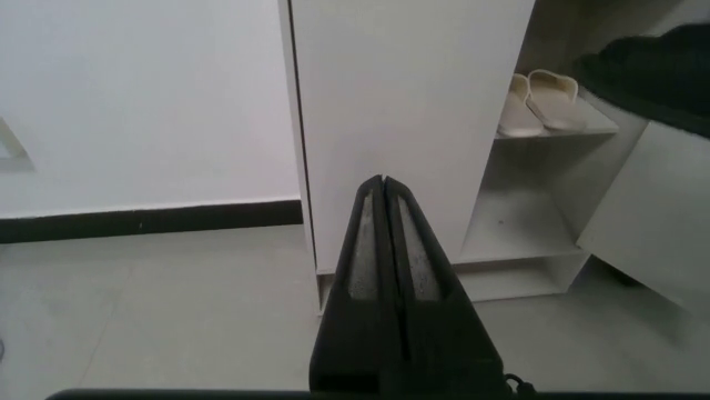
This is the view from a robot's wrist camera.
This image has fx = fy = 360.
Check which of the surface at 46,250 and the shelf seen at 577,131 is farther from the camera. the surface at 46,250
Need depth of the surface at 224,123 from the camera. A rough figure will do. 72cm
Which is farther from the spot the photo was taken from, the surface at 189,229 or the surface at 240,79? the surface at 189,229
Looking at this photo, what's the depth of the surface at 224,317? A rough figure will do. 72cm
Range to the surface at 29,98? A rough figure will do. 65cm
